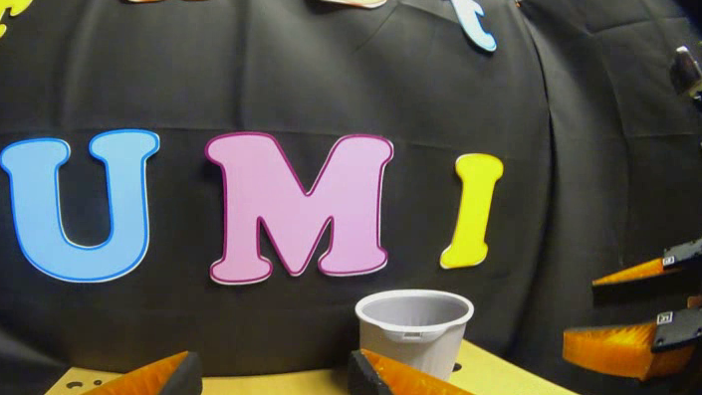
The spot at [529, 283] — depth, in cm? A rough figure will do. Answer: About 88 centimetres.
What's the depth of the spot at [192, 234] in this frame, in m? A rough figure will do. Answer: About 0.49 metres.
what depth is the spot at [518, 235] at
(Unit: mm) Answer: About 820 millimetres.
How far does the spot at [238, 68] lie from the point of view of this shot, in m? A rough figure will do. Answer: About 0.50 metres.
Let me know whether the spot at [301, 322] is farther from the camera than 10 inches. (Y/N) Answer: Y.
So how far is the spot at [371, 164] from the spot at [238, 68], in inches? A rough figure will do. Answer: About 13 inches.
